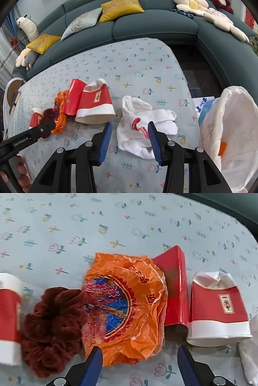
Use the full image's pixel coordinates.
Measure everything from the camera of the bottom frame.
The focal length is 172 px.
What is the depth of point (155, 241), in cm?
23.6
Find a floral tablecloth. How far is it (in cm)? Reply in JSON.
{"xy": [89, 215], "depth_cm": 23.0}
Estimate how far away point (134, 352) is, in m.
0.14
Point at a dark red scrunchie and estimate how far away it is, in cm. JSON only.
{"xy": [52, 329], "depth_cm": 14.1}
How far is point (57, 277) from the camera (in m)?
0.18
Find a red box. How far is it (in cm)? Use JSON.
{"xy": [175, 284], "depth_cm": 16.2}
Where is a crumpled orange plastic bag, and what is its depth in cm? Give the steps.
Location: (125, 307)
Edges: (118, 363), (127, 255)
Apparent span = √((127 − 118)² + (363 − 255)²) = 108 px
True span ≈ 10.5 cm
Depth = focal length × true span ÷ apparent span = 172 × 10.5 ÷ 108 = 16.7 cm
